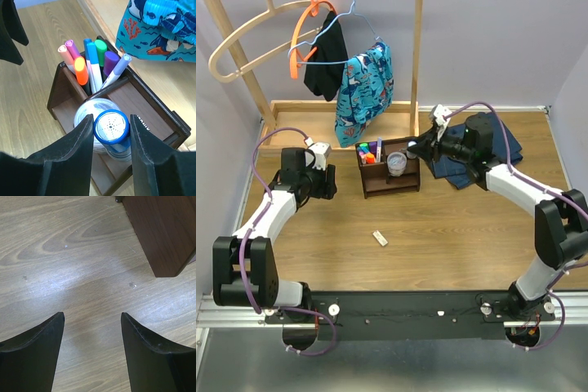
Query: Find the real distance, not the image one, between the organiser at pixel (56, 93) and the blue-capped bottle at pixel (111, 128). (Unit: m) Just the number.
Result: 0.212
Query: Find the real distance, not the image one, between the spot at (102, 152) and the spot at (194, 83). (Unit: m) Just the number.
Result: 0.290
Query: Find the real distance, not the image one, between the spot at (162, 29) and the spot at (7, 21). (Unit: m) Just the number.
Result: 0.278
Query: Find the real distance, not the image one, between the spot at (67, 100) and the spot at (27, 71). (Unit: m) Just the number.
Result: 0.163
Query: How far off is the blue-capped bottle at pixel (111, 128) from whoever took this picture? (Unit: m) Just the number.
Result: 0.132
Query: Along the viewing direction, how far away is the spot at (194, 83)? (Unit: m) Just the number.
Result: 0.411
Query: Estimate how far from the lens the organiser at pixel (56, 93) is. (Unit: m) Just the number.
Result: 0.326
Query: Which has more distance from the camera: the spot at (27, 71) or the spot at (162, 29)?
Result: spot at (27, 71)
